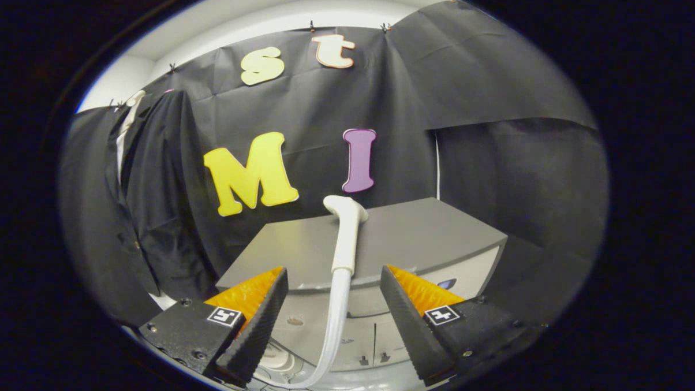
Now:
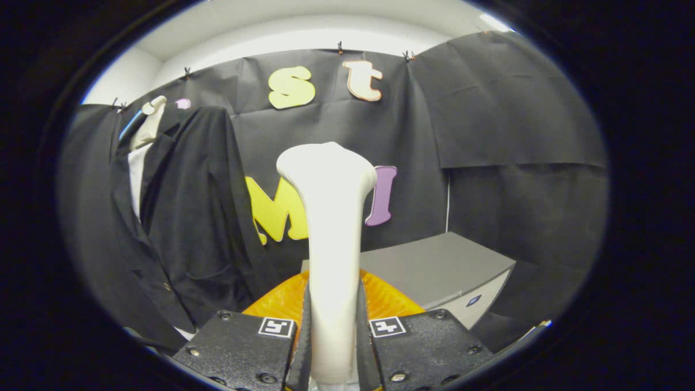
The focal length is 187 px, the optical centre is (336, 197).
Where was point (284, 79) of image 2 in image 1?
[255, 60]
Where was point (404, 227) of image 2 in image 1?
[389, 193]
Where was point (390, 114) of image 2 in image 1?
[365, 79]
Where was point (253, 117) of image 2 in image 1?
[227, 95]
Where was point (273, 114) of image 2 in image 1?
[245, 90]
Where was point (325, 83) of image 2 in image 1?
[295, 58]
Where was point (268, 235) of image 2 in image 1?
[243, 203]
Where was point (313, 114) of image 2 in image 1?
[282, 85]
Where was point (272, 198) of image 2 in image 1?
[244, 166]
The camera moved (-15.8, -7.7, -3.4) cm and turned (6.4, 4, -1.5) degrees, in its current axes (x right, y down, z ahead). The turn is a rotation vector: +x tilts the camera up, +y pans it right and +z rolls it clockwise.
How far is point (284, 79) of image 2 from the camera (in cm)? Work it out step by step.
Match in image 1: (255, 60)
Lens distortion: too large to triangulate
Estimated depth: about 62.6 cm
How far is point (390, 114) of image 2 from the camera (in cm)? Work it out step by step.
Match in image 1: (365, 79)
Lens distortion: too large to triangulate
Estimated depth: about 75.6 cm
